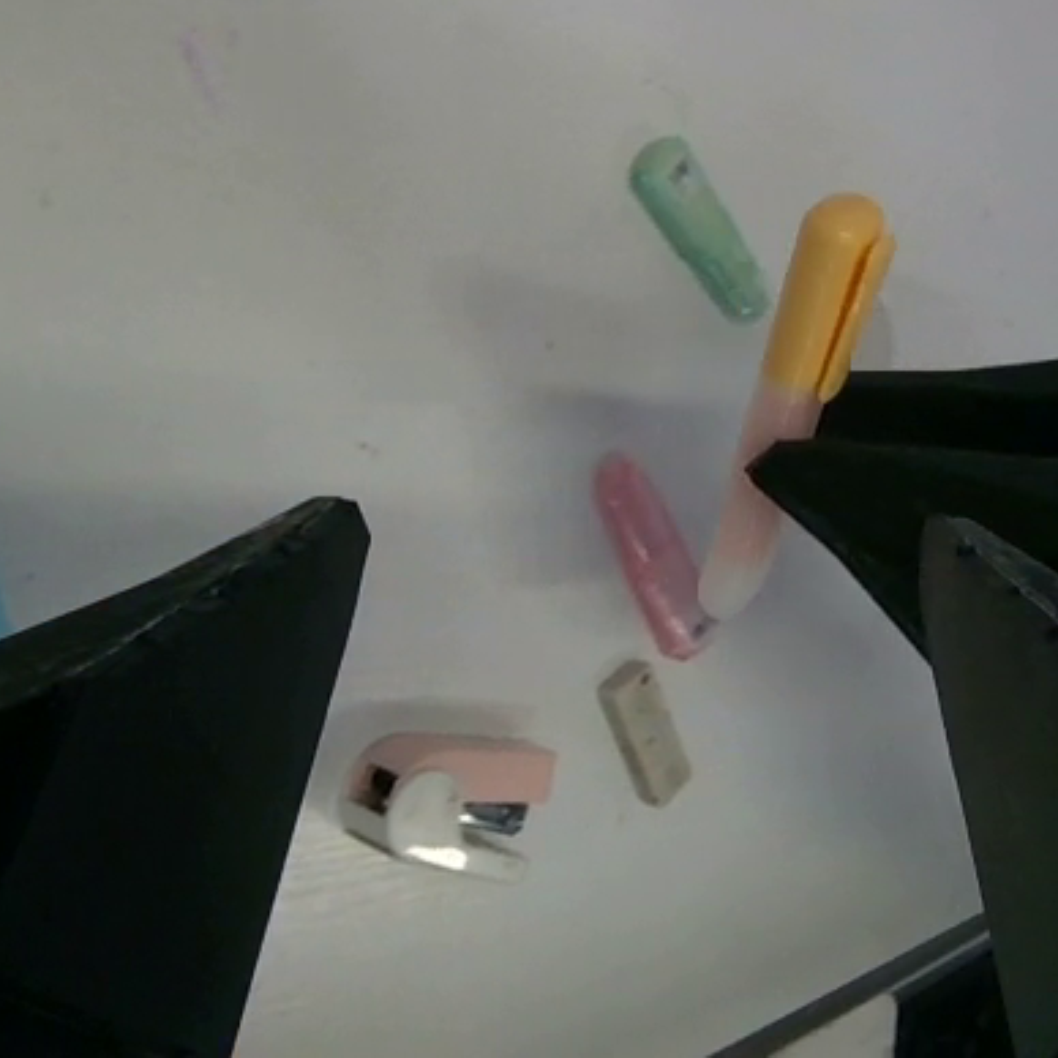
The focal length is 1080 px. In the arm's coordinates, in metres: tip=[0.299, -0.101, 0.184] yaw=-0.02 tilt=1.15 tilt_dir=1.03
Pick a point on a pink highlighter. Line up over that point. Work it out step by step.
Pink highlighter: at (661, 573)
Where the gripper would land: (135, 488)
Gap right in the image ≈ 0.185 m
Gap up in the image ≈ -0.035 m
Image right, in the arm's axes = (cos(yaw), sin(yaw)) = (cos(-0.02), sin(-0.02)) = (1.000, -0.020)
Image up, in the arm's axes = (-sin(yaw), cos(yaw)) = (0.020, 1.000)
Move = gap right · image right + gap up · image up = 0.185 · (1.000, -0.020) + (-0.035) · (0.020, 1.000) = (0.184, -0.039) m
New position = tip + move = (0.299, -0.101) + (0.184, -0.039) = (0.483, -0.140) m
Distance to move = √(0.184² + (-0.039)²) = 0.188 m
Lined up before the move (within 0.02 m)? 0.188 ≥ 0.02, so no
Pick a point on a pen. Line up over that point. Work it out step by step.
Pen: at (843, 252)
Where the gripper would land: (135, 488)
Gap right in the image ≈ 0.088 m
Gap up in the image ≈ 0.054 m
Image right, in the arm's axes = (cos(yaw), sin(yaw)) = (cos(-0.02), sin(-0.02)) = (1.000, -0.020)
Image up, in the arm's axes = (-sin(yaw), cos(yaw)) = (0.020, 1.000)
Move = gap right · image right + gap up · image up = 0.088 · (1.000, -0.020) + 0.054 · (0.020, 1.000) = (0.089, 0.052) m
New position = tip + move = (0.299, -0.101) + (0.089, 0.052) = (0.388, -0.049) m
Distance to move = √(0.089² + 0.052²) = 0.103 m
Lined up before the move (within 0.02 m)? 0.103 ≥ 0.02, so no
